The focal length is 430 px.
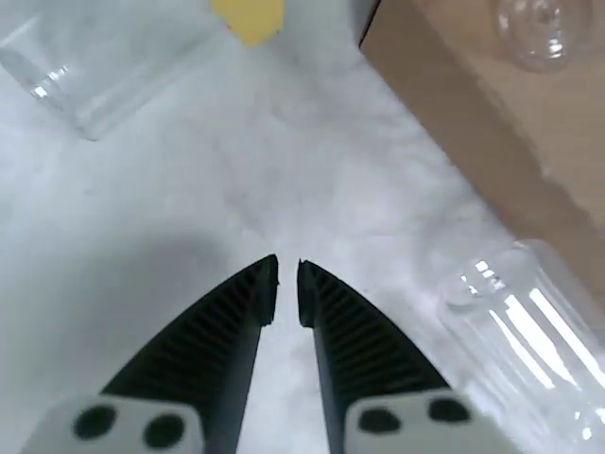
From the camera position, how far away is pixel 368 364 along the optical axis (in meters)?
0.096

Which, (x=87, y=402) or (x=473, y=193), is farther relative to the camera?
(x=473, y=193)

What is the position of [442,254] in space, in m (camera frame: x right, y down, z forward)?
(0.050, 0.010, 0.161)

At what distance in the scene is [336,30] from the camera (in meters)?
0.160

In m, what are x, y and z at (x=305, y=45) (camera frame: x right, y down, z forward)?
(-0.002, -0.067, 0.159)

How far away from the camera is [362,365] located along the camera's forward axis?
0.312ft

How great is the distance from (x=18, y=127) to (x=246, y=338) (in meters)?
0.115

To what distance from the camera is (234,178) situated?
0.156 metres

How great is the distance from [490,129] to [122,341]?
0.465 feet

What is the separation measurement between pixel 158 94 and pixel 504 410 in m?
0.173

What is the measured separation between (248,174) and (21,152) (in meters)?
0.080

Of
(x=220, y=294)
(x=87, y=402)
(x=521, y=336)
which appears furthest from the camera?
(x=521, y=336)

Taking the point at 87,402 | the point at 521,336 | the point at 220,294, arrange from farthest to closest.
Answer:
the point at 521,336
the point at 220,294
the point at 87,402

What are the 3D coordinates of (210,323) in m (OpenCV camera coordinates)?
(-0.025, 0.024, 0.107)

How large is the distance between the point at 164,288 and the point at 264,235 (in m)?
0.040

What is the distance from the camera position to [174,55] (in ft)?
0.511

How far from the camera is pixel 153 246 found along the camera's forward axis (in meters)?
0.154

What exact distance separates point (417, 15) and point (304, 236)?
0.080 meters

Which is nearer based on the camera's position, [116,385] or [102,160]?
[116,385]

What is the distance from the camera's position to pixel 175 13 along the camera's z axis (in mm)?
156

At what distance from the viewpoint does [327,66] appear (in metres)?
0.159

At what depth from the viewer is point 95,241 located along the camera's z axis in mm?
152
